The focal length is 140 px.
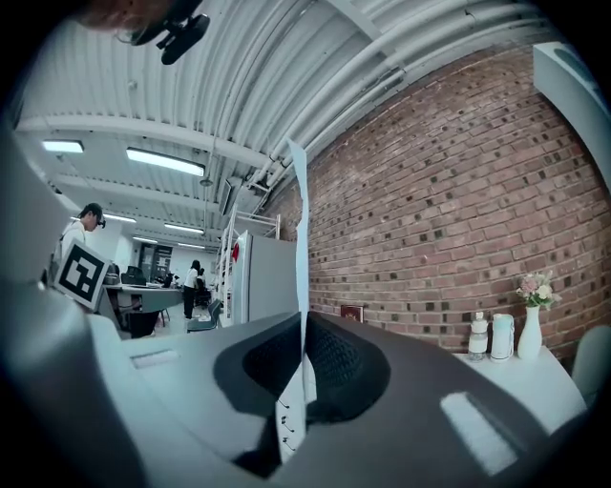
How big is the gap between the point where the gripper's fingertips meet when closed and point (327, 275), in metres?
1.062

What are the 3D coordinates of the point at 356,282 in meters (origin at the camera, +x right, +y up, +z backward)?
(0.331, -0.275, -0.904)

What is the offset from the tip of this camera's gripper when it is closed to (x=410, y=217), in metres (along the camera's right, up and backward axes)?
(0.575, 0.183, -0.577)

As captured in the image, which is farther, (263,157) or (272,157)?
(263,157)

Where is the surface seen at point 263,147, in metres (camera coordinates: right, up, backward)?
(-0.621, 1.344, -1.782)

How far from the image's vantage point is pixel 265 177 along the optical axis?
2.057 meters

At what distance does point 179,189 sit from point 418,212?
4022 mm

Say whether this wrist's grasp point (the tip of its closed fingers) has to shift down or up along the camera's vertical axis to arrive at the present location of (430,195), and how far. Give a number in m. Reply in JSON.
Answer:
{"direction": "up", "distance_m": 0.293}

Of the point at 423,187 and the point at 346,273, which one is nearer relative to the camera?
the point at 423,187

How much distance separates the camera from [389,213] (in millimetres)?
784

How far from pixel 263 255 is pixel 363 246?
2.439 feet

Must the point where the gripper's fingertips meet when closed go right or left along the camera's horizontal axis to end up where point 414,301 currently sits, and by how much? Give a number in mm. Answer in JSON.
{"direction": "right", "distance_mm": 556}

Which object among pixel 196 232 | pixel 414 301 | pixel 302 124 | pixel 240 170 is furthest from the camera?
pixel 196 232

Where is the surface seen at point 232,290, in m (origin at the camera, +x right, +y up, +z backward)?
(-0.726, -0.479, -1.272)

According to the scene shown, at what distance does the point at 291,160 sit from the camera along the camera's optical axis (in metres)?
1.547

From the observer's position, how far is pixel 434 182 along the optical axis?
1.889 ft

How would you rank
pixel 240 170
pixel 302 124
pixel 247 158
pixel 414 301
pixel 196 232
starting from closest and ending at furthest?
pixel 414 301
pixel 302 124
pixel 247 158
pixel 240 170
pixel 196 232

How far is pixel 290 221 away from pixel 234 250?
0.801 meters

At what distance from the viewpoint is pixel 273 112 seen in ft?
4.242

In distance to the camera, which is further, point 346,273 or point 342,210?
point 342,210

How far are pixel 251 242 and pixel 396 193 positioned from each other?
3.471 feet

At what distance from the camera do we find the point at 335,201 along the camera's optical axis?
3.883 feet

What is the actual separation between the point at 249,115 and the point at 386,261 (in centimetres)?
202.0

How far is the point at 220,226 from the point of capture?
4.017 meters

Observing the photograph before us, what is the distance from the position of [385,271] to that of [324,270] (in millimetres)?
518

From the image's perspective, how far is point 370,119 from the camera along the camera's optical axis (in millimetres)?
944

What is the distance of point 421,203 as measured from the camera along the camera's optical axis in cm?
63.5
